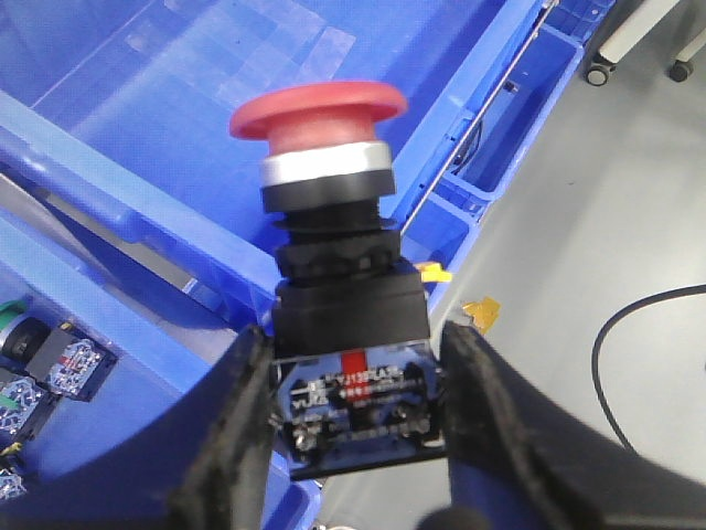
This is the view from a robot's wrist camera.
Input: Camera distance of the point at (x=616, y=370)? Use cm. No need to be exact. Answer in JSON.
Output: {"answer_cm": 118}
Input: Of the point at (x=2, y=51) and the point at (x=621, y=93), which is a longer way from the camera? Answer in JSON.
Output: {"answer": "point at (x=621, y=93)"}
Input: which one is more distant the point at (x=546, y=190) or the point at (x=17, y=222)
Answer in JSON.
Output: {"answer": "point at (x=546, y=190)"}
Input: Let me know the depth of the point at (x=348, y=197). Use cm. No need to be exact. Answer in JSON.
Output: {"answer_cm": 11}
